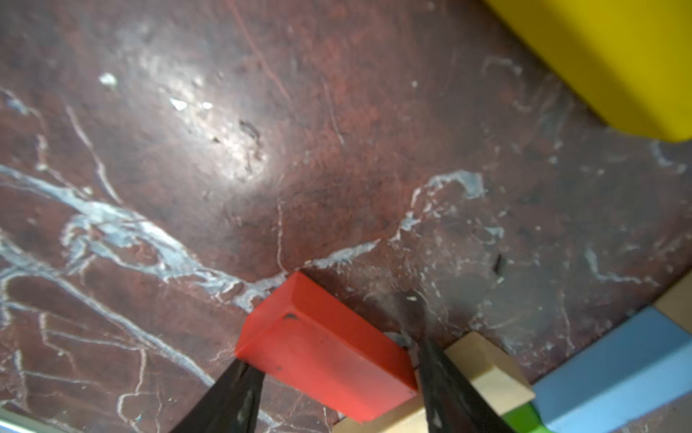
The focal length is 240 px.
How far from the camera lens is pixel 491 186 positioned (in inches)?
2.73

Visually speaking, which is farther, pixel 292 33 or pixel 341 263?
pixel 341 263

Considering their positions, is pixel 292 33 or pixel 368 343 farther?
pixel 368 343

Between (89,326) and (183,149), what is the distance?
81mm

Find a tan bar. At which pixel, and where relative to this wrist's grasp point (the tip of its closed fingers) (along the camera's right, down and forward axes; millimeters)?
[486, 375], offset (50, 2, -11)

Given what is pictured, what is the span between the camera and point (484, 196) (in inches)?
2.78

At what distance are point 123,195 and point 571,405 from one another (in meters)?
0.175

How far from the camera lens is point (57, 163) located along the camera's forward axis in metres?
0.064

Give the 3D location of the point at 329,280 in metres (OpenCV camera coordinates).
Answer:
(-0.004, 0.022, 0.083)

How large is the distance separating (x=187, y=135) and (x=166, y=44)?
0.018 metres

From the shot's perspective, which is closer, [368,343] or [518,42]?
[518,42]

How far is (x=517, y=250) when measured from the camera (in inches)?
3.13

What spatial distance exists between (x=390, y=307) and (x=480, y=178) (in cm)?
5.1

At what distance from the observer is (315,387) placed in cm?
8.6

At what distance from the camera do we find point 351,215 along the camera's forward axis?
0.072m

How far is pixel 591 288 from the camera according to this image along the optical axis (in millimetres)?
88

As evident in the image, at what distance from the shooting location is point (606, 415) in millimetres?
98

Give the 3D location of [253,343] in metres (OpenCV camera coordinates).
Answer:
(-0.027, 0.038, 0.075)
